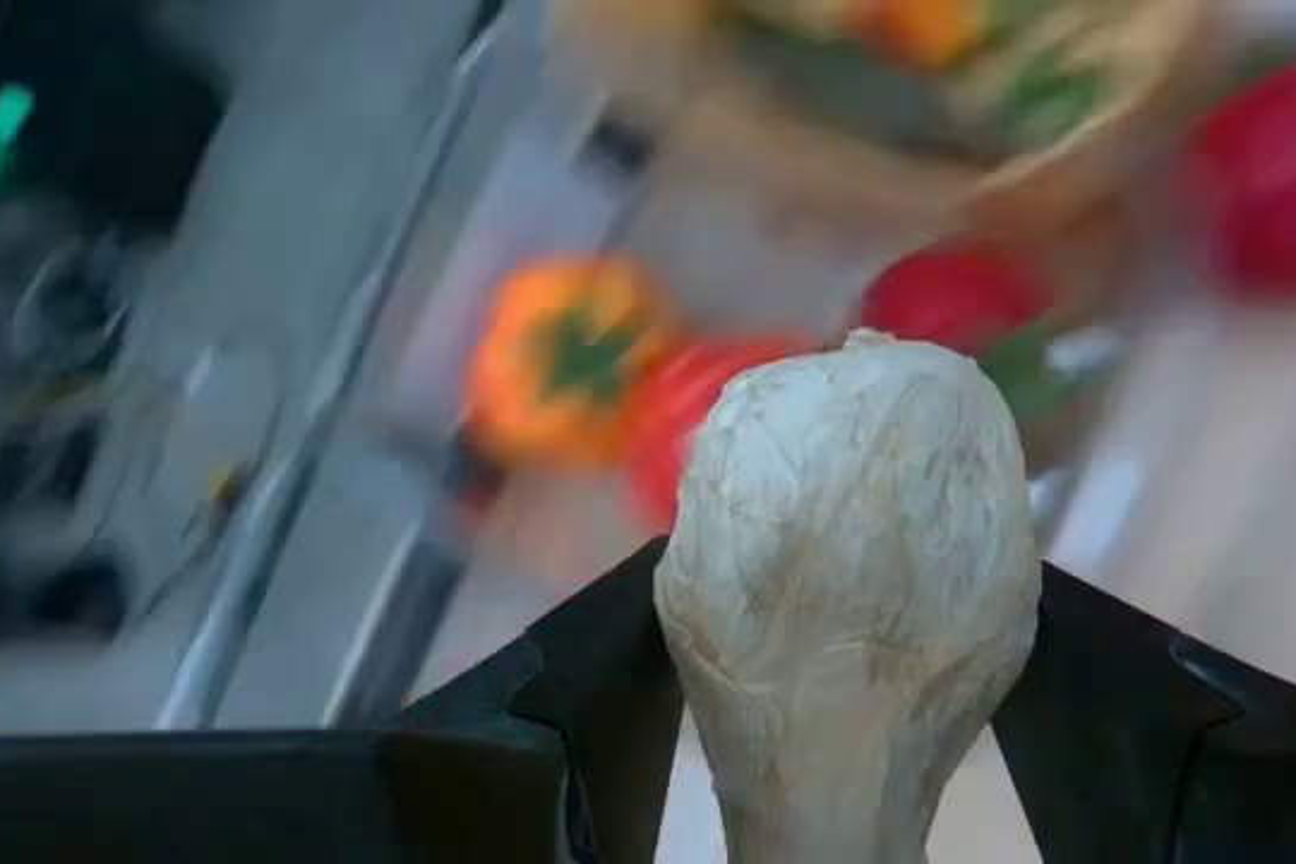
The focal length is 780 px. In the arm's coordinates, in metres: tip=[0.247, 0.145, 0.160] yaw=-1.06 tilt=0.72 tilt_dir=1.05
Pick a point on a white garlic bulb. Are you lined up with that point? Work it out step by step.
White garlic bulb: at (848, 565)
Where the gripper would land, going straight down: (825, 575)
Error right in the image ~ 0.016 m
Error up in the image ~ -0.002 m
Image right, in the arm's axes = (cos(yaw), sin(yaw)) = (cos(-1.06), sin(-1.06)) = (0.489, -0.872)
Image up, in the arm's axes = (-sin(yaw), cos(yaw)) = (0.872, 0.489)
Move = error right * image right + error up * image up = 0.016 * (0.489, -0.872) + (-0.002) * (0.872, 0.489) = (0.006, -0.015) m
Goal = tip + move = (0.247, 0.145) + (0.006, -0.015) = (0.253, 0.130) m
Length of the move = sqrt(0.006**2 + (-0.015)**2) = 0.016 m
Lined up (within 0.02 m)? 0.016 < 0.02, so yes
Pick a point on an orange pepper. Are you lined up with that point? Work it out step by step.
Orange pepper: at (560, 358)
Where the gripper would land, going straight down: (825, 575)
Error right in the image ~ -0.128 m
Error up in the image ~ 0.085 m
Image right, in the arm's axes = (cos(yaw), sin(yaw)) = (cos(-1.06), sin(-1.06)) = (0.489, -0.872)
Image up, in the arm's axes = (-sin(yaw), cos(yaw)) = (0.872, 0.489)
Move = error right * image right + error up * image up = -0.128 * (0.489, -0.872) + 0.085 * (0.872, 0.489) = (0.012, 0.153) m
Goal = tip + move = (0.247, 0.145) + (0.012, 0.153) = (0.259, 0.298) m
Length of the move = sqrt(0.012**2 + 0.153**2) = 0.153 m
Lined up (within 0.02 m)? 0.153 >= 0.02, so no
